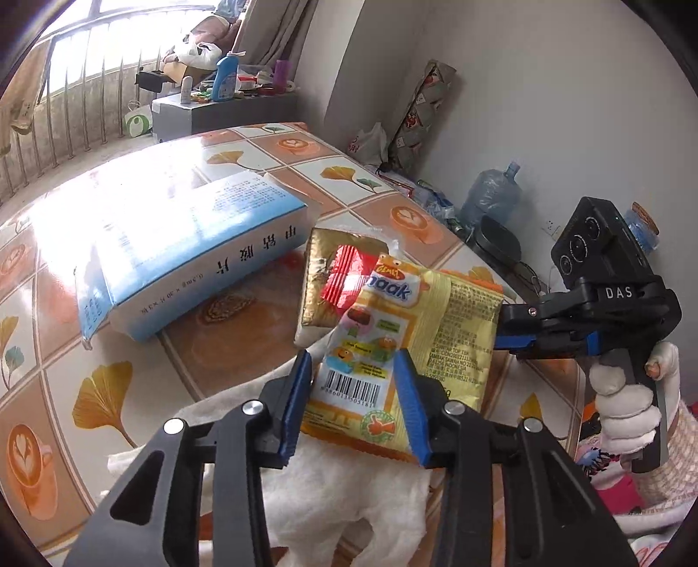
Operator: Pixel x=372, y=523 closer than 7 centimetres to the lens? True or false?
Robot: False.
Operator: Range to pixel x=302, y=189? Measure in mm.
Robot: ~259 millimetres.
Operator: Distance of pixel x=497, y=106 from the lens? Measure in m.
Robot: ~1.041 metres.
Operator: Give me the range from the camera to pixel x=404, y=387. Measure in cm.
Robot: ~9.5 centimetres.
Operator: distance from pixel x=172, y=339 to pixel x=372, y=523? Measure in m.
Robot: ~0.143 metres.
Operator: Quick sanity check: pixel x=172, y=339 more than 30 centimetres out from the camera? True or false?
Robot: False.
